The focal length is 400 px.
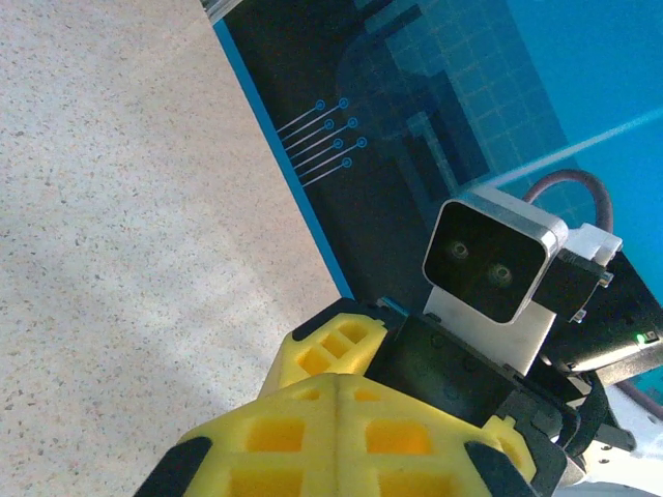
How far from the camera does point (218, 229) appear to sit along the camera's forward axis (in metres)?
0.48

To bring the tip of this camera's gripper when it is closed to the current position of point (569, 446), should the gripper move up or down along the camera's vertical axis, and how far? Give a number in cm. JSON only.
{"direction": "down", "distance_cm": 8.1}

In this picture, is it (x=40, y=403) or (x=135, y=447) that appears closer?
(x=40, y=403)

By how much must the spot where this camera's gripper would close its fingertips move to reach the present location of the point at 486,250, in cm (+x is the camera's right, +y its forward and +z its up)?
(5.6, 5.6, 3.3)

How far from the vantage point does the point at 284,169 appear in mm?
741

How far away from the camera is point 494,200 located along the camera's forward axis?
0.15 m

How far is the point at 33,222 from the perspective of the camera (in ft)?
0.99

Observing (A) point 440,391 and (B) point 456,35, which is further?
(B) point 456,35

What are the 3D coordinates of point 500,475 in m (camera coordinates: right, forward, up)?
(0.023, 0.054, -0.031)

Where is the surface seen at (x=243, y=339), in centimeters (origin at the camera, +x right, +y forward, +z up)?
(-9.7, 44.8, -10.1)

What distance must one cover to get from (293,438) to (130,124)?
1.450 feet

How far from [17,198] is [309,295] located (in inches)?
15.01

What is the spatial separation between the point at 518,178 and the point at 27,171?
60.4cm

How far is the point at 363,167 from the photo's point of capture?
0.70 meters

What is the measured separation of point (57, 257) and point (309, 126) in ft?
1.63

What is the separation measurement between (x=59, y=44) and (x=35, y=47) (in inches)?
1.14

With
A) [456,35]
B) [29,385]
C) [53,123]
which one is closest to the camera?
[29,385]

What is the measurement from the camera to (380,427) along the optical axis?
6.9 centimetres

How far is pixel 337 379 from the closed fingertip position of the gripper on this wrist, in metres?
0.01

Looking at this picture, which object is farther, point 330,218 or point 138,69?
point 330,218

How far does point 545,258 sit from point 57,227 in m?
0.34

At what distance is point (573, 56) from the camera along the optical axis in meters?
0.55

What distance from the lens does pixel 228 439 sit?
0.206 feet

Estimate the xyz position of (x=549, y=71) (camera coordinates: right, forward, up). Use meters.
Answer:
(0.310, 0.568, 0.251)

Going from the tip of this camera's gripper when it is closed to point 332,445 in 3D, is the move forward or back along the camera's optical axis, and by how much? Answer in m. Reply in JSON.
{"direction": "back", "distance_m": 0.032}

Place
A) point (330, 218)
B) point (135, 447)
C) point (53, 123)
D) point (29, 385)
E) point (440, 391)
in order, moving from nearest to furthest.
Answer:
point (440, 391) < point (29, 385) < point (135, 447) < point (53, 123) < point (330, 218)

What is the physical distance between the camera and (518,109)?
59.2cm
